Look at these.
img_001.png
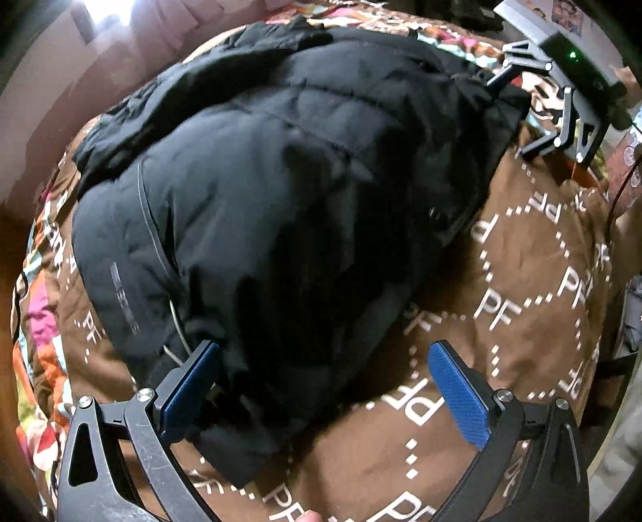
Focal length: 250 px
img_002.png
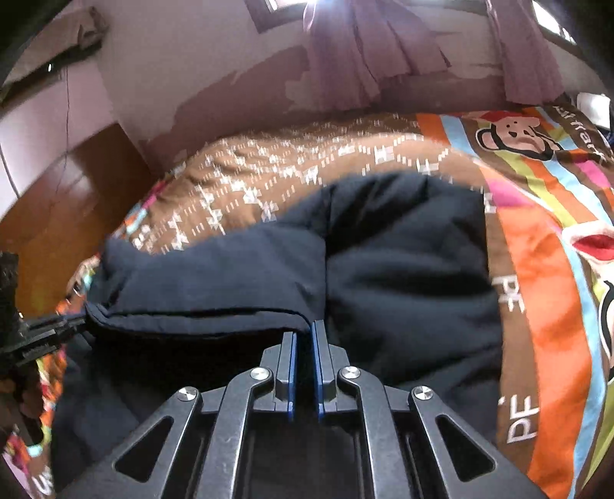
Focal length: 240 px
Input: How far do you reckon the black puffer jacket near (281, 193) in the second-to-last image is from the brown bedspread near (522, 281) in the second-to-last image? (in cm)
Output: ~15.8 cm
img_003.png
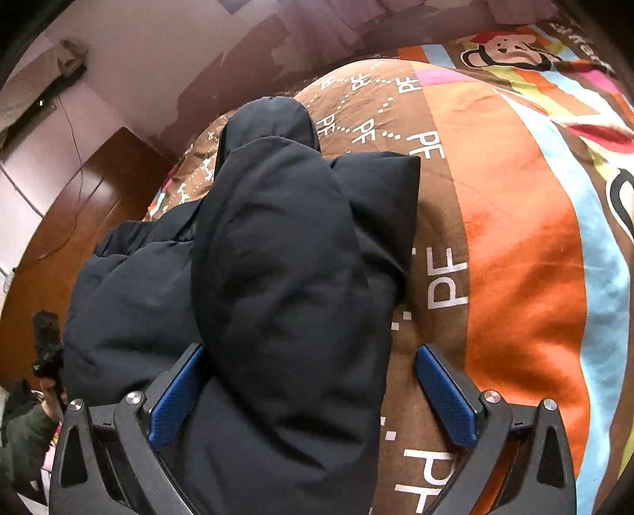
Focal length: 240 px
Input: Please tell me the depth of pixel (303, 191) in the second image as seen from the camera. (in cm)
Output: ~29.8 cm
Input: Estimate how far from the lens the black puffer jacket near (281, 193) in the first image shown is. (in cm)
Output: ~11.6 cm
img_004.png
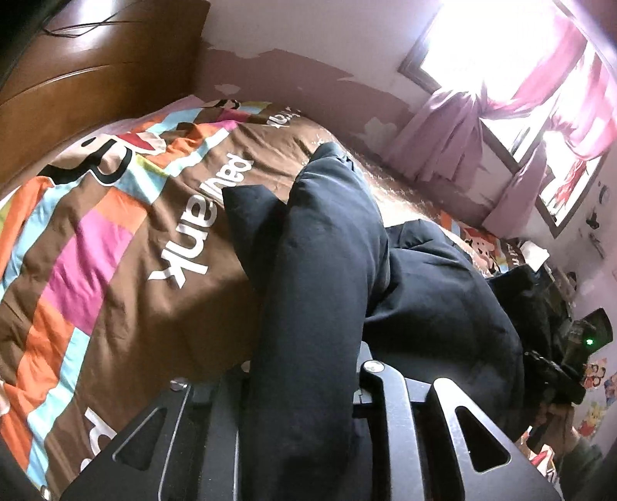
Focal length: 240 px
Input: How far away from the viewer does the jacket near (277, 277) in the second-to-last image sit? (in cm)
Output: ~8.4 cm
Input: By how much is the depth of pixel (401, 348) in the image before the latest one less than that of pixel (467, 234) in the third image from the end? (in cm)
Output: 2.1 cm
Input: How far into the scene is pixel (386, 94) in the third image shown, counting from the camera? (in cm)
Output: ~18.2 cm
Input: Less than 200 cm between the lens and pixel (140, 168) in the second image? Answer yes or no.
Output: yes
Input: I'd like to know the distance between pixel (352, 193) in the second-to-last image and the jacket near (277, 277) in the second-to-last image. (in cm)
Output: ~5.4 cm
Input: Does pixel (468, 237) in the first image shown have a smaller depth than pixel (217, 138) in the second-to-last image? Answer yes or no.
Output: yes
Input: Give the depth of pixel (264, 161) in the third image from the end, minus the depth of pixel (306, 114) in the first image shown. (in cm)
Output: 39.5 cm
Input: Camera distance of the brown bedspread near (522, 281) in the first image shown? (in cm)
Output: ~12.2 cm
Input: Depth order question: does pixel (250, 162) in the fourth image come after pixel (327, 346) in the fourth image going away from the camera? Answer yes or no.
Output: yes
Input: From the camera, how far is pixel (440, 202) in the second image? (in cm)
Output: ~13.8 cm
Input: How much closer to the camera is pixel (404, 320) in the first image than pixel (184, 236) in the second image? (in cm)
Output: 21.3 cm
